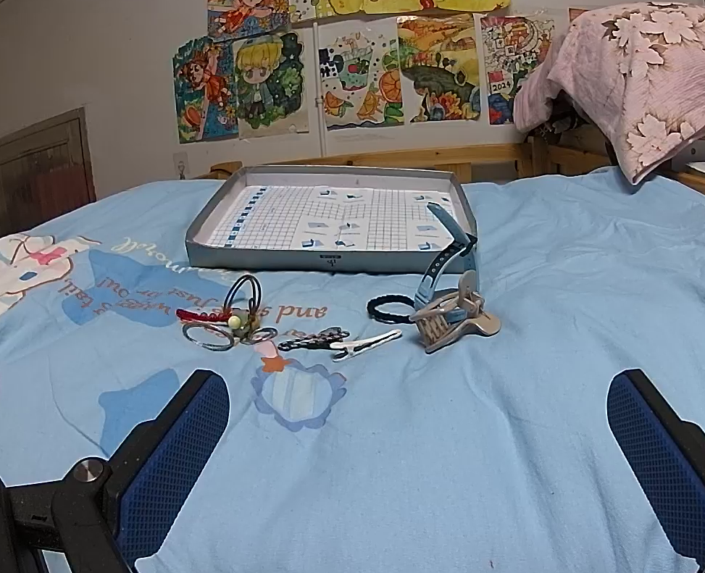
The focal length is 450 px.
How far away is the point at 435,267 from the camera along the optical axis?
38.6 centimetres

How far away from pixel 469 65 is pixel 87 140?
1549 mm

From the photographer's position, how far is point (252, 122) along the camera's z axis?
1.466 metres

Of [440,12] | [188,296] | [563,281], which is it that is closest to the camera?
[563,281]

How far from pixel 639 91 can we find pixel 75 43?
201.7cm

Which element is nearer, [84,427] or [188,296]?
[84,427]

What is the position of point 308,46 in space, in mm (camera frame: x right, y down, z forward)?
(-171, -797, 1344)

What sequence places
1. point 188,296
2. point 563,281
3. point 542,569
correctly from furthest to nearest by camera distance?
point 188,296 → point 563,281 → point 542,569

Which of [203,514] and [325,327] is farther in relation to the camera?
[325,327]

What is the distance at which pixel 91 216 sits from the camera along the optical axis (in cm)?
64.9

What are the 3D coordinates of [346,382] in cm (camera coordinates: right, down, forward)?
(-0.5, 6.5, 29.8)

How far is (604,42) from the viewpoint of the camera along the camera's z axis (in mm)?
661

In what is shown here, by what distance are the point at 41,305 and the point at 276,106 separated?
124.0cm

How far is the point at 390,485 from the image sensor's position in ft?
0.675

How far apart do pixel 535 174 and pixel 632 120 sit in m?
0.770

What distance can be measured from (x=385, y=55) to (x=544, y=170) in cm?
64.6

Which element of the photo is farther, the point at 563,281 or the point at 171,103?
the point at 171,103

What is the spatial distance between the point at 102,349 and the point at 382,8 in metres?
1.377

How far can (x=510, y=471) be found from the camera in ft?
0.645

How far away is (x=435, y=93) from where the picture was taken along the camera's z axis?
1.350 m

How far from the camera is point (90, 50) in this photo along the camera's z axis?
4.703 feet

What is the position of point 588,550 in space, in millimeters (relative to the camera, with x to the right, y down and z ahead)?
(96, 118, 149)

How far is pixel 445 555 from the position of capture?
16.6cm
